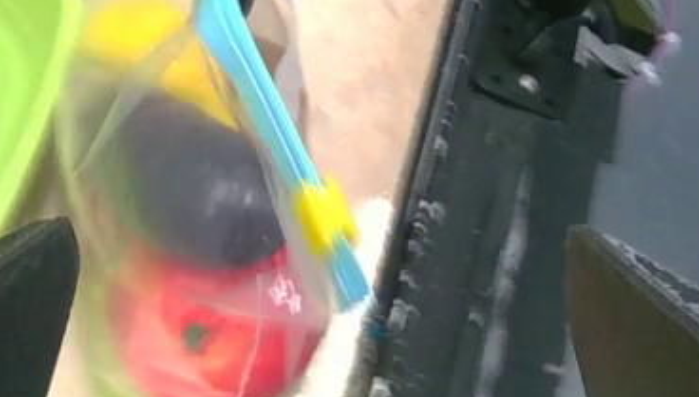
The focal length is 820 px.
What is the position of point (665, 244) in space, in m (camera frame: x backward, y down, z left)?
(-0.553, 0.030, -0.212)

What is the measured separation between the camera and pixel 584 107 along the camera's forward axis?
0.562 meters

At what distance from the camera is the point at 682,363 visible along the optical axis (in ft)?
0.319

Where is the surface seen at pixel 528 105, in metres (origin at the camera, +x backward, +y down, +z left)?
(-0.546, -0.063, -0.120)

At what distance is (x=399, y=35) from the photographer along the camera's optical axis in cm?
54.1

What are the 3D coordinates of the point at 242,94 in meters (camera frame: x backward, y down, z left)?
(-0.187, -0.024, 0.025)

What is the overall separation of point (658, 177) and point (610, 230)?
60 millimetres

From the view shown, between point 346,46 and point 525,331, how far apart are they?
0.686ft

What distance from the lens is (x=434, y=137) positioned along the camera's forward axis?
20.65 inches

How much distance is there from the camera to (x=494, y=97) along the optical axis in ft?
1.773

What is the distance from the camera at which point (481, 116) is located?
0.536 m

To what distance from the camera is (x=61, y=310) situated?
144 mm

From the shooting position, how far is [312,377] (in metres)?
0.465

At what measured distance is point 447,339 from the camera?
0.490 meters

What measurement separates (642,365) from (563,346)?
413 millimetres

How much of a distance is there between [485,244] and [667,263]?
0.133 meters

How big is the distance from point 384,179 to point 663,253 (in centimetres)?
19.8
